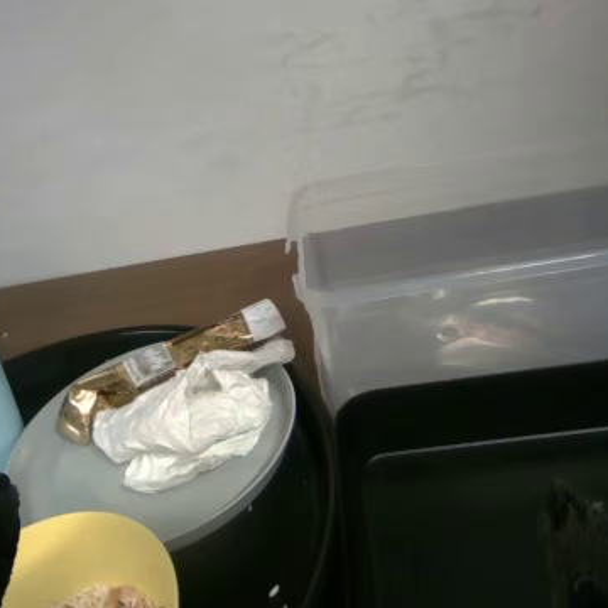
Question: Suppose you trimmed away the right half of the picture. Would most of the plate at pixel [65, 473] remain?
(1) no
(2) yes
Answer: 2

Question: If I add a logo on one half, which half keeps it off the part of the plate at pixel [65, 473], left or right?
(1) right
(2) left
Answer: 1

